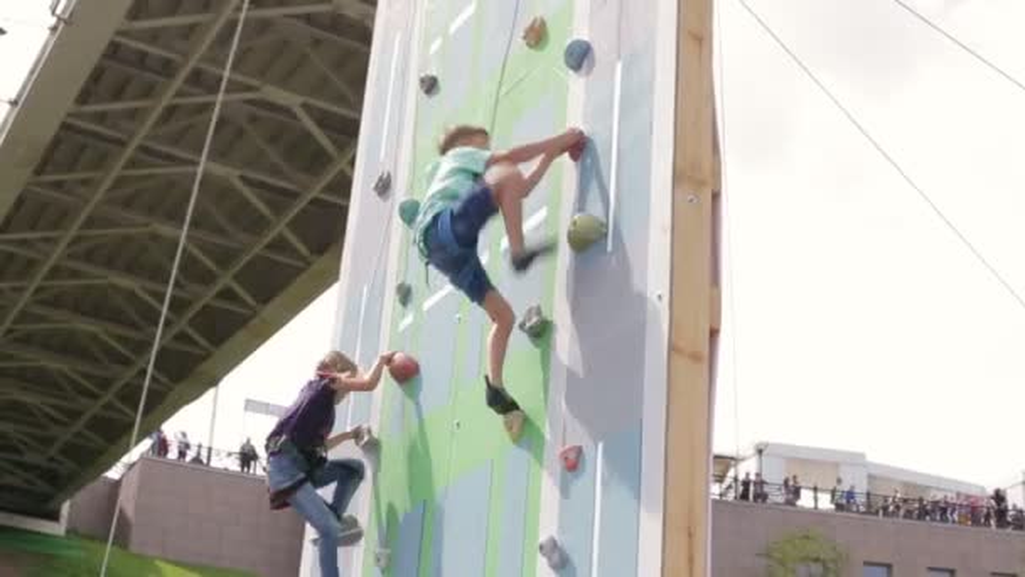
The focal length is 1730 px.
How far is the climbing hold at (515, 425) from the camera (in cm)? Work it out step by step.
Endpoints: (514, 410), (514, 442)
True size: about 11.8 cm
Apparent size = 442 - 410 = 32 px
Distance from the camera = focal length * true size / apparent size = 1730 * 11.8 / 32 = 637.9 cm
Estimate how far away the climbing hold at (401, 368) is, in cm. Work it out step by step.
Endpoints: (387, 368), (420, 368)
True size: about 14.3 cm
Apparent size = 420 - 387 = 33 px
Distance from the camera = focal length * true size / apparent size = 1730 * 14.3 / 33 = 749.7 cm
